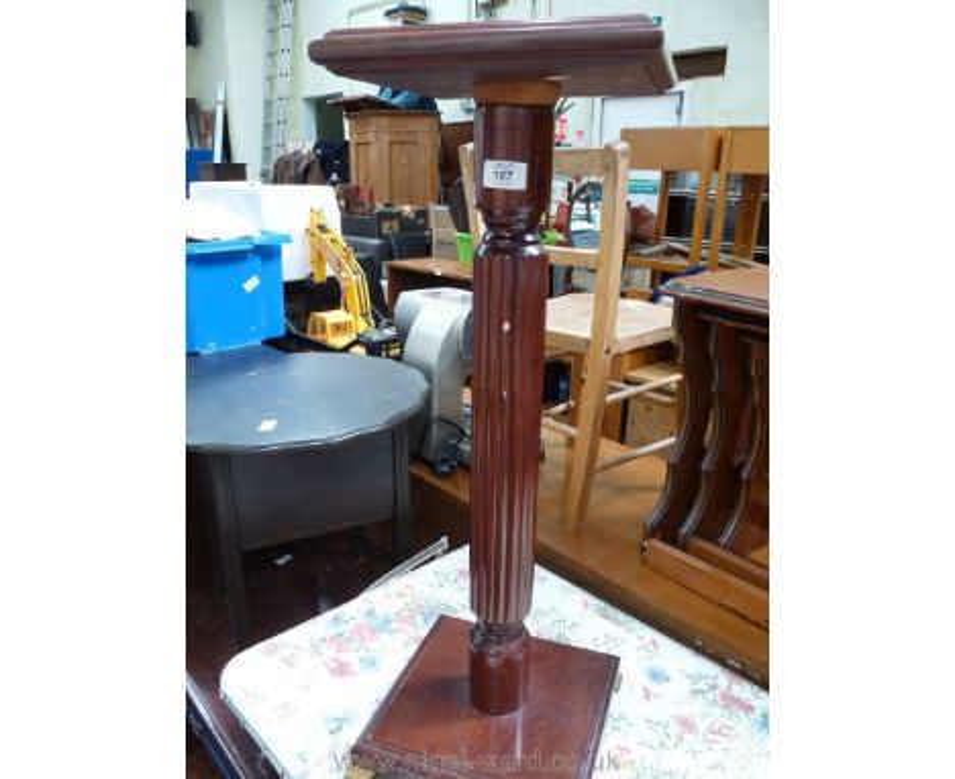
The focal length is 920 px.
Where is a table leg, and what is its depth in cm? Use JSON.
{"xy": [507, 378], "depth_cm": 106.2}
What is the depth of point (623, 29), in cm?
93.6
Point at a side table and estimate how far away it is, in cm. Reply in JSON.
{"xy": [296, 451], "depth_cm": 156.3}
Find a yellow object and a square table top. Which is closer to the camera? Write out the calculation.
Yellow object: at (347, 280), depth: about 225.8 cm
Square table top: at (505, 56), depth: about 96.1 cm
Comparison: 96.1 < 225.8
Closer: square table top
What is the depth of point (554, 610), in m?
1.474
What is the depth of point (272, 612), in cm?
190.9
